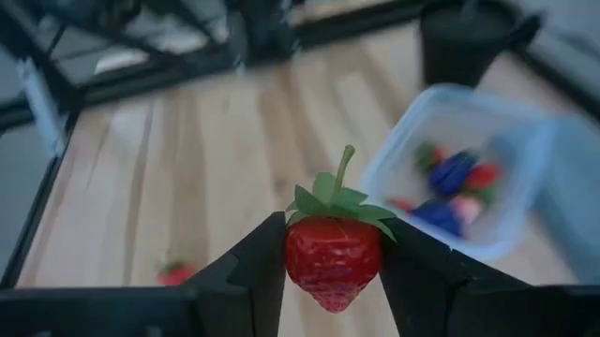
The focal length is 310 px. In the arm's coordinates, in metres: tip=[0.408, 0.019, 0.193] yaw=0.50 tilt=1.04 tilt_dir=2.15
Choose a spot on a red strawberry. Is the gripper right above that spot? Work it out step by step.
Red strawberry: pixel (175, 271)
Going straight down, the gripper lands at: (331, 222)
Gap right in the picture ≈ -0.162 m
Gap up in the picture ≈ 0.056 m, after correcting for the viewing angle (in raw pixels, the point is below the landing spot)
Picture right, in the arm's axes = (cos(yaw), sin(yaw)) = (cos(0.50), sin(0.50)) = (0.878, 0.479)
Picture up, in the arm's axes = (-sin(yaw), cos(yaw)) = (-0.479, 0.878)
Move = gap right × picture right + gap up × picture up = -0.162 × (0.878, 0.479) + 0.056 × (-0.479, 0.878) = (-0.169, -0.028) m
Goal = tip + move = (0.408, 0.019) + (-0.169, -0.028) = (0.239, -0.009) m
Length of the move = √((-0.169)² + (-0.028)²) = 0.171 m
Lined up (within 0.02 m)? 0.171 ≥ 0.02, so no
